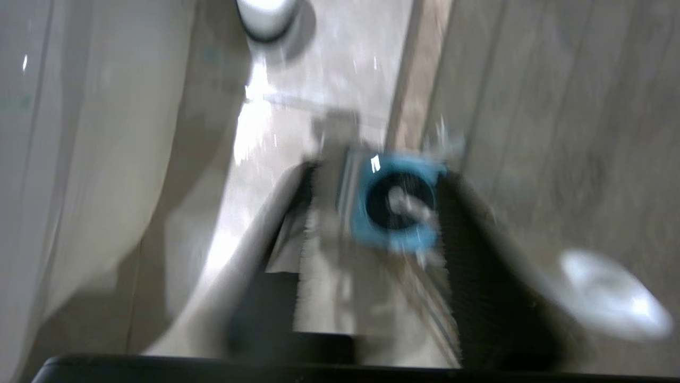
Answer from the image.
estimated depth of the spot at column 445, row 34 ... 53 cm.
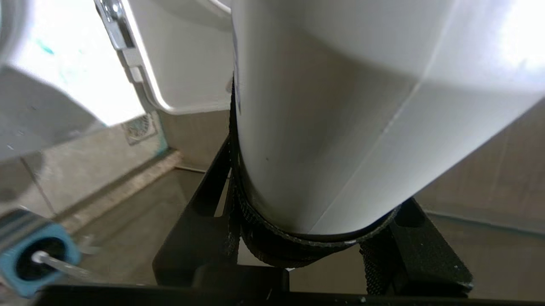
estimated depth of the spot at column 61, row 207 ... 67 cm.
